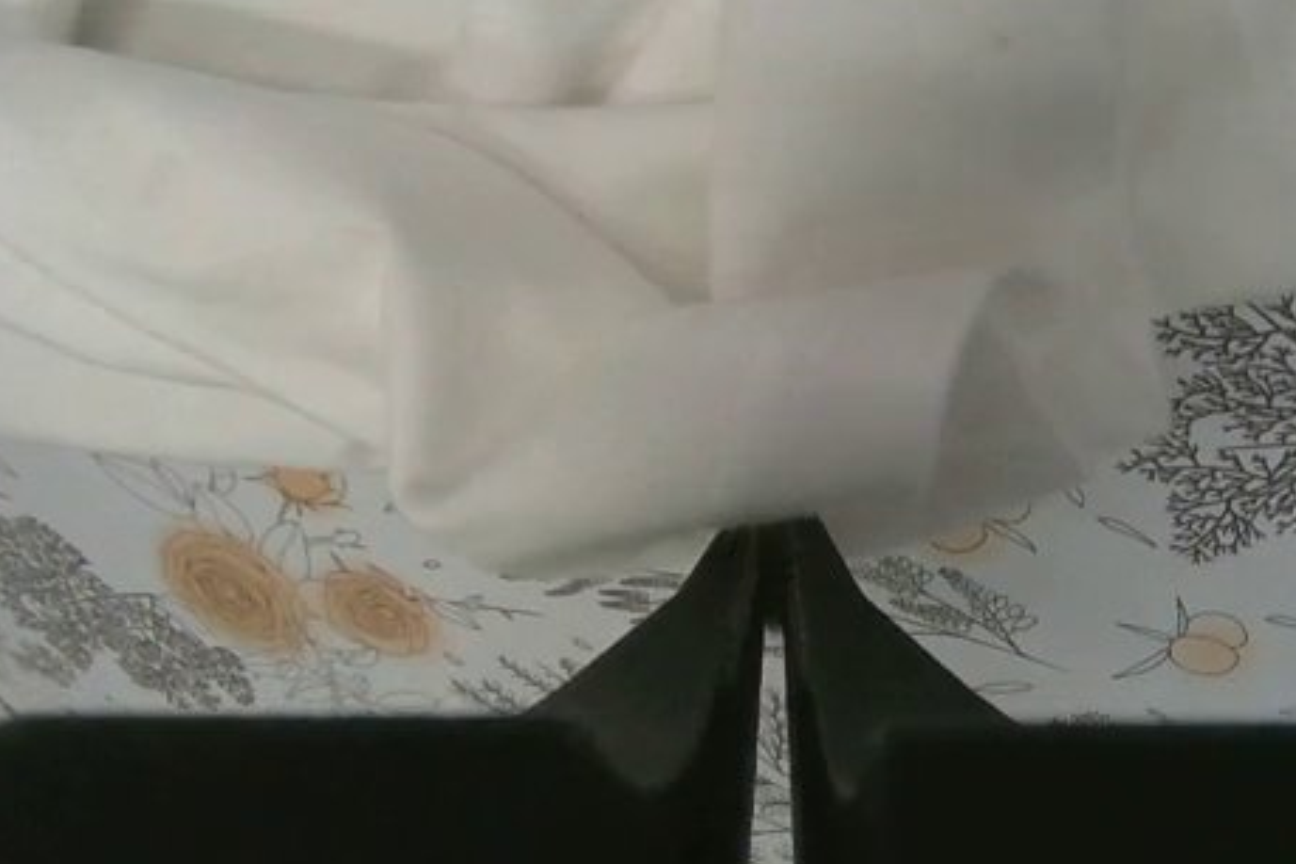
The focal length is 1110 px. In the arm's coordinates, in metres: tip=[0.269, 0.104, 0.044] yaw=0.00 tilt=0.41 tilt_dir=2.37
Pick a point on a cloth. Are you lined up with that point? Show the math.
Cloth: pixel (642, 122)
Spot straight below the gripper: (839, 394)
Gap right in the image ≈ -0.025 m
Gap up in the image ≈ 0.047 m
Image right, in the arm's axes = (cos(yaw), sin(yaw)) = (cos(0.00), sin(0.00)) = (1.000, 0.000)
Image up, in the arm's axes = (-sin(yaw), cos(yaw)) = (0.000, 1.000)
Move = gap right × image right + gap up × image up = -0.025 × (1.000, 0.000) + 0.047 × (0.000, 1.000) = (-0.025, 0.047) m
New position = tip + move = (0.269, 0.104) + (-0.025, 0.047) = (0.244, 0.151) m
Length of the move = √((-0.025)² + 0.047²) = 0.053 m
Lined up (within 0.02 m)? 0.053 ≥ 0.02, so no
